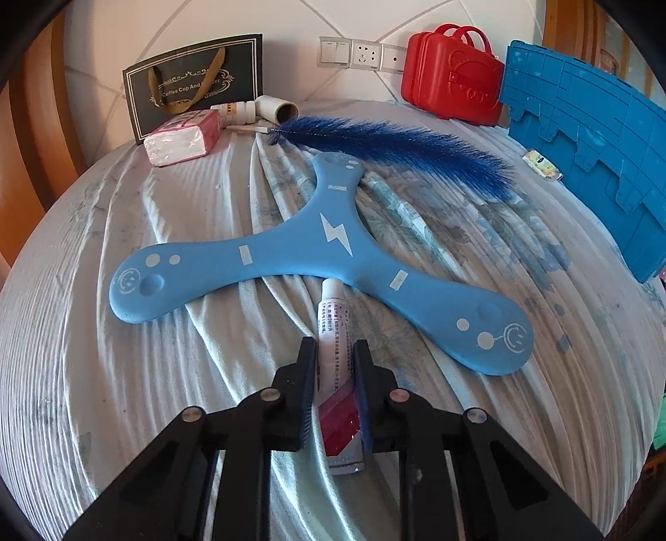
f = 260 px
Q1. Could you work out the distance between the blue feather brush at x=395, y=142 and pixel x=467, y=237?
A1. Roughly 15.2 cm

Q2. How much is the distance from the light-blue three-armed boomerang at x=334, y=249 to pixel x=505, y=315?
A2. Roughly 11.4 cm

Q3. Tell me the distance between the camera and the light-blue three-armed boomerang at x=334, y=249.
A3. Roughly 16.0 cm

Q4. Guess how far the blue feather brush at x=395, y=142 is from the lens.
A4. Roughly 26.6 cm

Q5. So how far away from us is pixel x=378, y=187 in this picture?
A5. Roughly 21.7 cm

